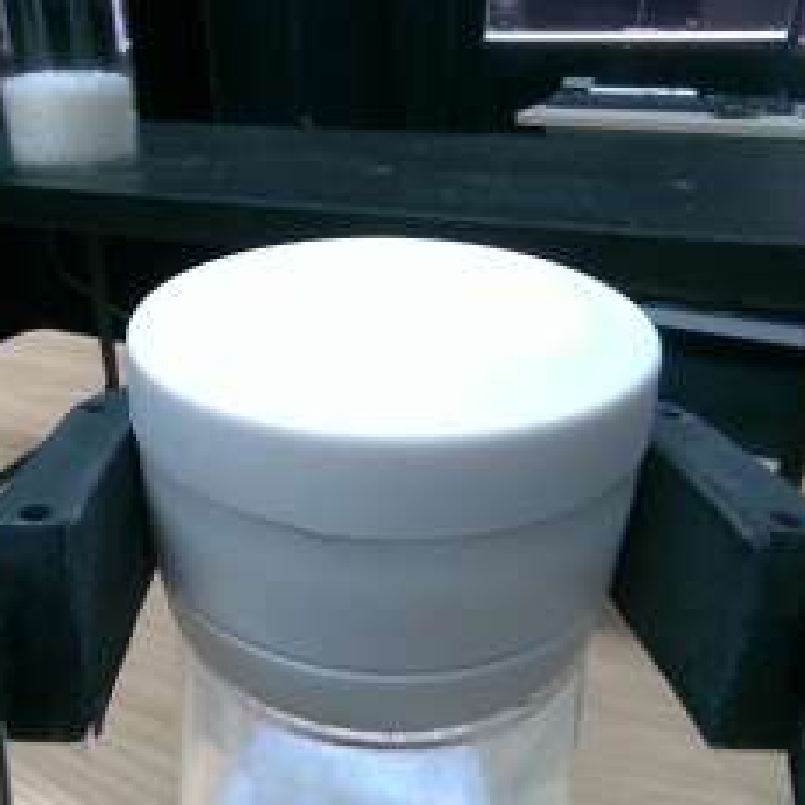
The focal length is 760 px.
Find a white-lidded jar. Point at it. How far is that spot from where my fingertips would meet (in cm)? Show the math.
Where the fingertips would meet: at (367, 443), depth ≈ 11.2 cm
White-lidded jar: at (397, 386), depth ≈ 6.7 cm
Ahead = object depth − fingertip depth = 6.7 − 11.2 = -4.5 cm
Right of the fingertips ≈ -0.1 cm
Down from the fingertips ≈ -0.8 cm
Straight-line distance = √(ahead² + right² + down²) = √((-4.5)² + (-0.1)² + (-0.8)²) = 4.6 cm
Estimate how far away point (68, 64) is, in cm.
29.8
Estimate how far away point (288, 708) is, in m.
0.07
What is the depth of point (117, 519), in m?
0.08
